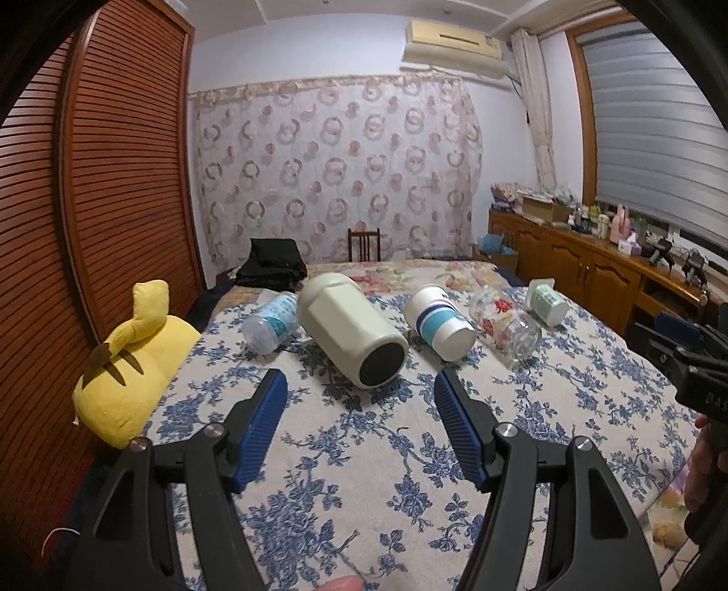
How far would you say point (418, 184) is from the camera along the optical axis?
1981 mm

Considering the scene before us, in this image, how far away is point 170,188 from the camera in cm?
88.5

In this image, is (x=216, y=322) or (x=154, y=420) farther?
(x=216, y=322)

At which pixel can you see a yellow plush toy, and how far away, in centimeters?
[131,363], 43.4 centimeters

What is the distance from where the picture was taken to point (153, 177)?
746 millimetres

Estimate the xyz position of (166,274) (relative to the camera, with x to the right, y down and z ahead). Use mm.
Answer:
(-754, -106, 884)

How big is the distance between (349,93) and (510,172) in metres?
1.47

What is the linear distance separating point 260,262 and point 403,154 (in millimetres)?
1371

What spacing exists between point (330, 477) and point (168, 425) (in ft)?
0.58

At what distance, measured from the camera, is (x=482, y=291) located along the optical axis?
0.36 metres

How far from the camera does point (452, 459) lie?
7.73 inches

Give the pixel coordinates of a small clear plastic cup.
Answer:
(271, 324)

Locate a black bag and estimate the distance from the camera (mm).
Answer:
[271, 263], 1229 mm

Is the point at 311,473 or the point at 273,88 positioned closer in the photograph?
the point at 311,473

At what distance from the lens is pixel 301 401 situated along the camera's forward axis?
0.27 meters

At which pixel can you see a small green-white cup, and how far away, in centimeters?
(546,302), 36.7 centimeters

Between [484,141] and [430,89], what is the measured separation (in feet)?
1.99

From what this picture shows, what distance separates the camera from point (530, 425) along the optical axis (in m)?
0.21

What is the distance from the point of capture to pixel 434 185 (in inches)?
78.00

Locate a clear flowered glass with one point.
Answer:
(507, 324)

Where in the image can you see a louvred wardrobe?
(113, 182)

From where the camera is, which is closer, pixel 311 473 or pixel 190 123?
pixel 311 473

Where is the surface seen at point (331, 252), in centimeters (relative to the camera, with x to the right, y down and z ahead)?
(-23.9, -38.2, 214.5)
